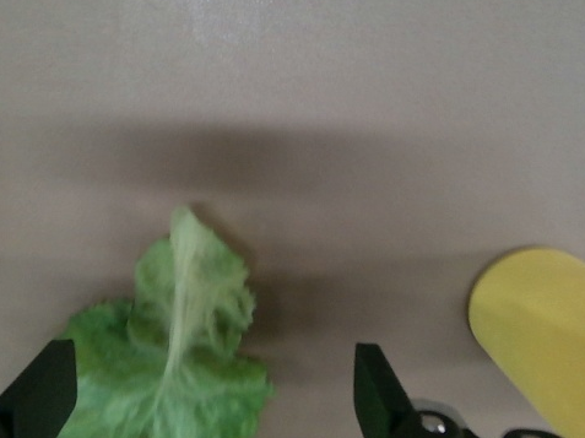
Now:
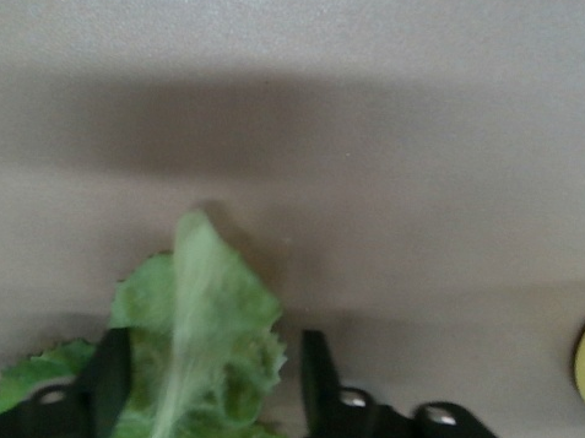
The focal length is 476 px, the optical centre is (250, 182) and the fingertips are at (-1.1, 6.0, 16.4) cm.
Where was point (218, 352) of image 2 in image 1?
[207, 299]
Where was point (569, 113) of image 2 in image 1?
[453, 145]
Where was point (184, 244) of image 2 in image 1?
[176, 228]
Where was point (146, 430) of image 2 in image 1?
[164, 358]
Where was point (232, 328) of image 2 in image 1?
[214, 282]
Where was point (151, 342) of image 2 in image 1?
[162, 297]
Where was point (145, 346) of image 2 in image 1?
[159, 300]
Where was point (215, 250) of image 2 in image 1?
[197, 231]
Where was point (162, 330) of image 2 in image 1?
[168, 288]
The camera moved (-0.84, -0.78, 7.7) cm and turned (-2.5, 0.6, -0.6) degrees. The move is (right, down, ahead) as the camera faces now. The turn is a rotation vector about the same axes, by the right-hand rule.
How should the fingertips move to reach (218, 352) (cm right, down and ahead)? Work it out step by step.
In image 1: (207, 299)
Lens distortion: small
Corrected for the turn = (207, 299) rotated by (2.5, -0.6, 0.6) degrees = (201, 277)
Shift in y = 277 - 352 = -75 px
Pixels from centre = 277 - 182 = 95 px
Depth = (focal length * move down - pixels from centre * move ahead) / shift = (476 * (-0.78) - 95 * 7.7) / (-75) = (-371.28 - 731.5) / (-75) = -1102.78 / (-75) = 14.7 cm
Right of the camera = (x - centre x) * depth / focal length = (218 - 250) * 14.7 / 476 = -1.0 cm
Down from the camera = (y - centre y) * depth / focal length = (352 - 182) * 14.7 / 476 = 5.2 cm
Offset = (right, down, depth) - fingertips = (-1.0, 5.2, 14.7) - (-1.1, 6.0, 16.4) = (0.1, -0.8, -1.7) cm
Would the fingertips close on that exact spot? yes
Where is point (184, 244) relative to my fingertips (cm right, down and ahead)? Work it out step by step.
In image 1: (176, 228)
Lens distortion: small
Corrected for the turn = (176, 228) rotated by (2.5, -0.6, 0.6) degrees = (171, 206)
Shift in y = 206 - 244 = -38 px
Pixels from centre = 206 - 182 = 24 px
Depth = (focal length * move down - pixels from centre * move ahead) / shift = (476 * (-0.78) - 24 * 7.7) / (-38) = (-371.28 - 184.8) / (-38) = -556.08 / (-38) = 14.6 cm
Right of the camera = (x - centre x) * depth / focal length = (184 - 250) * 14.6 / 476 = -2.0 cm
Down from the camera = (y - centre y) * depth / focal length = (244 - 182) * 14.6 / 476 = 1.9 cm
Offset = (right, down, depth) - fingertips = (-2.0, 1.9, 14.6) - (-1.1, 6.0, 16.4) = (-0.9, -4.1, -1.8) cm
Would the fingertips close on that exact spot? no
